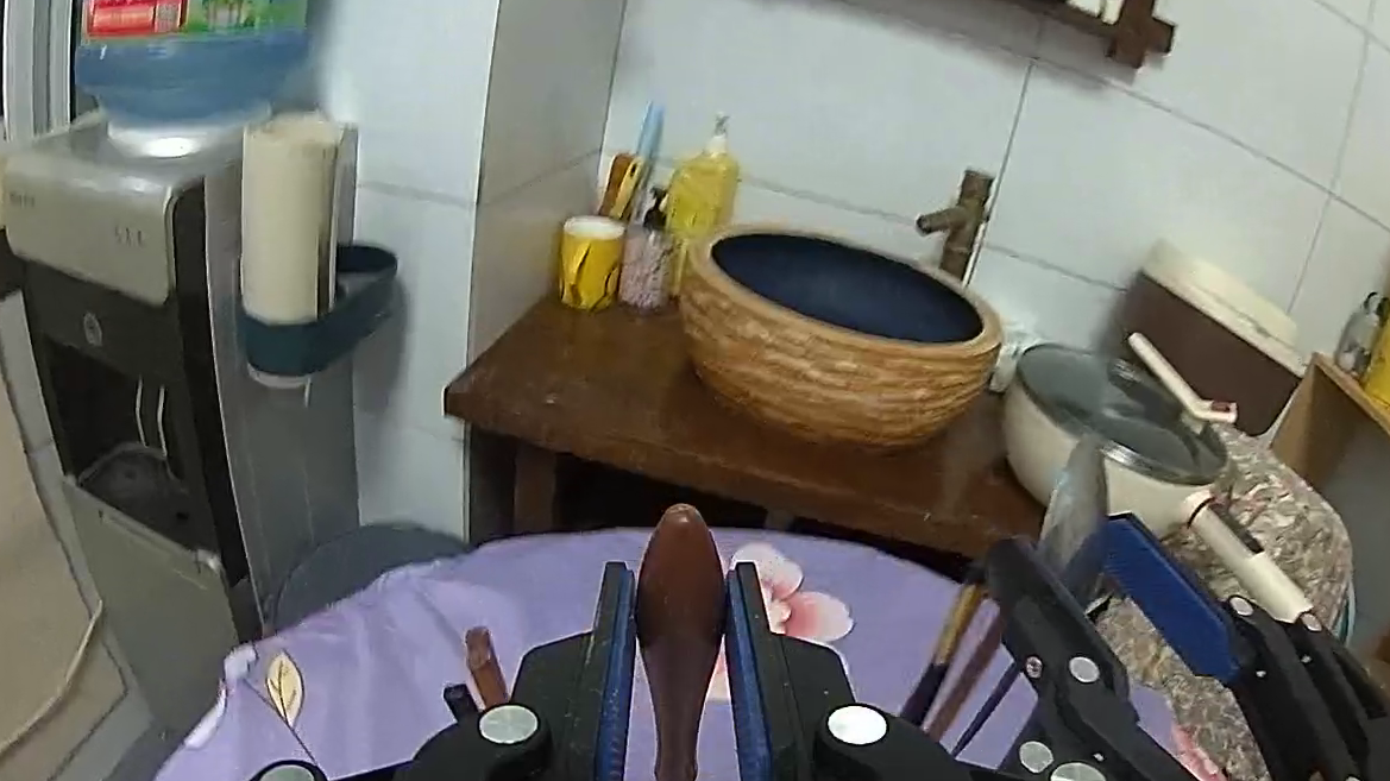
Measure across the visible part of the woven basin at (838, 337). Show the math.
Physical span: about 35.1 cm
Edge pixels: (677, 299), (985, 389)
Apparent span = sqrt((985 - 677)^2 + (389 - 299)^2) = 321 px
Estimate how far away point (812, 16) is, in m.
0.924
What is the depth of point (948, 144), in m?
0.963
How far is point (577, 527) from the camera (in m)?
0.889
